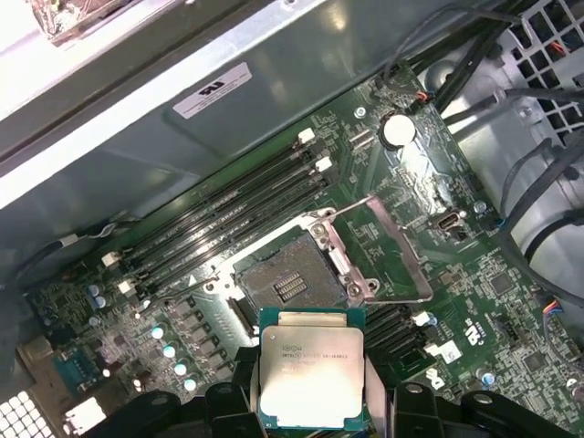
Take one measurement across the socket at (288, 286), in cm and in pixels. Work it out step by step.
True size: about 5.8 cm
Opposite edges: (255, 306), (329, 263)
Apparent size = sqrt((329 - 255)^2 + (306 - 263)^2) = 86 px
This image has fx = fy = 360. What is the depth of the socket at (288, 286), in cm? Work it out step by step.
Depth = focal length * true size / apparent size = 360 * 5.8 / 86 = 24.3 cm
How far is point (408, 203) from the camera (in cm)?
24.4
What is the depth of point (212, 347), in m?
0.25
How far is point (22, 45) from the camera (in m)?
0.27
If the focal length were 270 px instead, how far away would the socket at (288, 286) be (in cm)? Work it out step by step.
Depth = focal length * true size / apparent size = 270 * 5.8 / 86 = 18.2 cm
